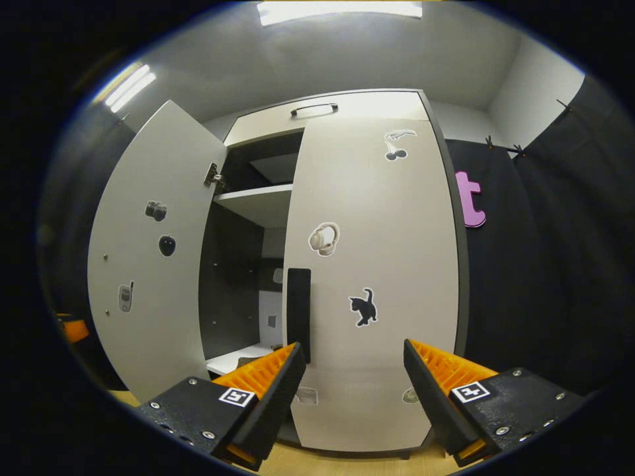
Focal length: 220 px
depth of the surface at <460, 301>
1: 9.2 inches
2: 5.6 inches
1
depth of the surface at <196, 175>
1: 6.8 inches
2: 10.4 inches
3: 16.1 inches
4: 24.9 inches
3
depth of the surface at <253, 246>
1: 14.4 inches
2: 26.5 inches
2
